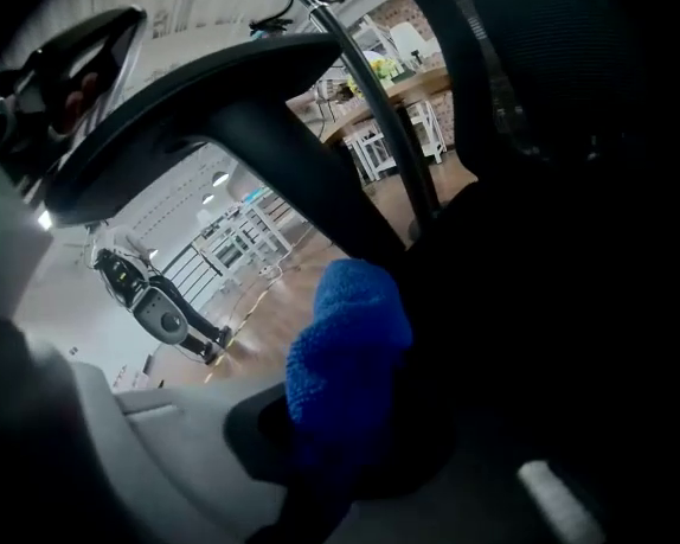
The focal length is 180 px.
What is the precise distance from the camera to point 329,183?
14.1cm

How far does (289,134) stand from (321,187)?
4.9 centimetres

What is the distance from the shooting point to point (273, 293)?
59.87 inches

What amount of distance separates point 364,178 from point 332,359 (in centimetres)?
286.0

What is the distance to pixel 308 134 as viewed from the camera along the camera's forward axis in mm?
122

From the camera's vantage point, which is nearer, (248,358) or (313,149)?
(313,149)

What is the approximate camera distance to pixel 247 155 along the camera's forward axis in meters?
0.108

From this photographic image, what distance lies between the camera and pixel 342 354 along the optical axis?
0.069m

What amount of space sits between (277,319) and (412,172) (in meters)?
1.165

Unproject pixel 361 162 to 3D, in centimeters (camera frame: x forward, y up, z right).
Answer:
(234.0, 157.5, 31.0)

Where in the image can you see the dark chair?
(579, 148)

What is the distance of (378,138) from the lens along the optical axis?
2147 mm

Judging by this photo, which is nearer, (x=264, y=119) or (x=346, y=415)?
(x=346, y=415)

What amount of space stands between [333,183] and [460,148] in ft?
0.692

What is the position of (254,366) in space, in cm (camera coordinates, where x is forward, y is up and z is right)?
(95.8, -57.6, -52.4)

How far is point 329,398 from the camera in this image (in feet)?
0.208

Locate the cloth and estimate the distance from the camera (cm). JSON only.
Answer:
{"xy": [348, 346], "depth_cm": 6.9}

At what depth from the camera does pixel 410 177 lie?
38.1 cm

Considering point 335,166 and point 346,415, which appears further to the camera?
point 335,166
